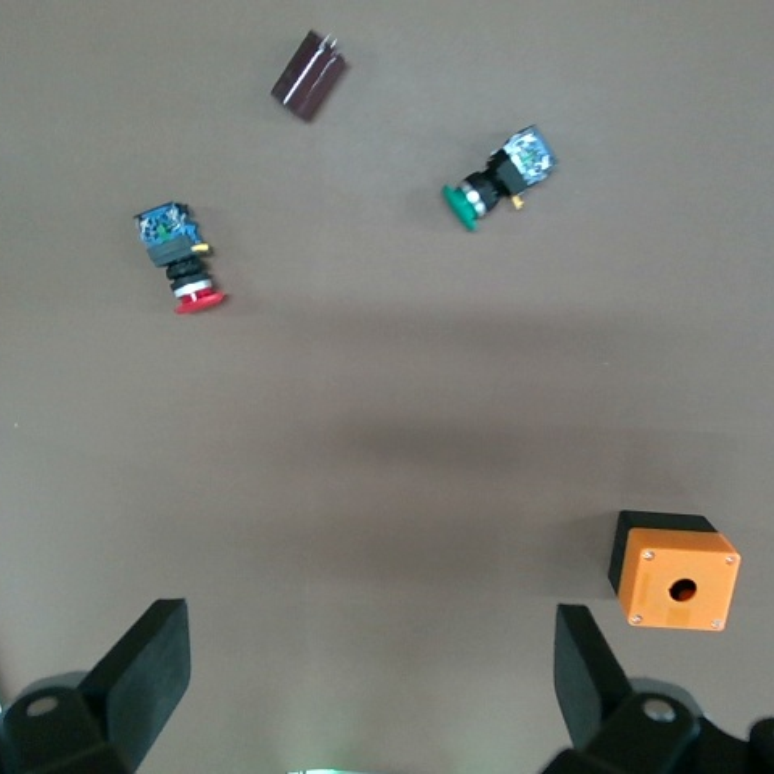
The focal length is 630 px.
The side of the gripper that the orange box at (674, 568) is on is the right.
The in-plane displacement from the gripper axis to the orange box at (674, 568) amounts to 21 centimeters to the right and 12 centimeters down.
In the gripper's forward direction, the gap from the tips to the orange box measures 31 centimeters.
